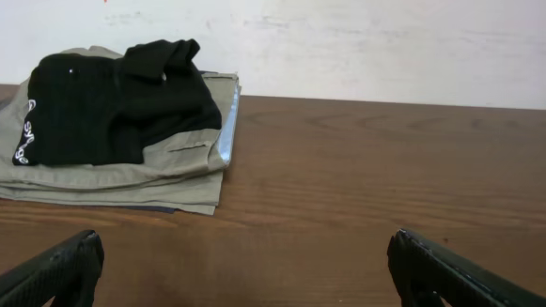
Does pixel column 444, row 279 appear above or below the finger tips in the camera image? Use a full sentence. Pixel column 444, row 279 appears below the finger tips in the camera image.
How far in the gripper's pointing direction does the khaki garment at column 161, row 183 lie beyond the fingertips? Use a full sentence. For the fingertips to be even with the khaki garment at column 161, row 183, the arm must advance 0.197 m.
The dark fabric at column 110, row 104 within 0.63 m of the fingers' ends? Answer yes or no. Yes
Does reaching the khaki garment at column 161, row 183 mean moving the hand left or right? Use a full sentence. The lateral correction needed for the khaki garment at column 161, row 183 is to the left.
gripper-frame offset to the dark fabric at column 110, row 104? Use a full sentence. The fingertips will meet the dark fabric at column 110, row 104 after a gripper-frame move of 0.152 m to the left, 0.042 m down and 0.248 m forward.
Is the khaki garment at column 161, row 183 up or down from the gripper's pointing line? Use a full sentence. In the gripper's own frame, the vertical direction toward the khaki garment at column 161, row 183 is down.
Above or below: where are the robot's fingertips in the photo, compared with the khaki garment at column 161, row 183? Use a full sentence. The robot's fingertips appear below the khaki garment at column 161, row 183 in the photo.
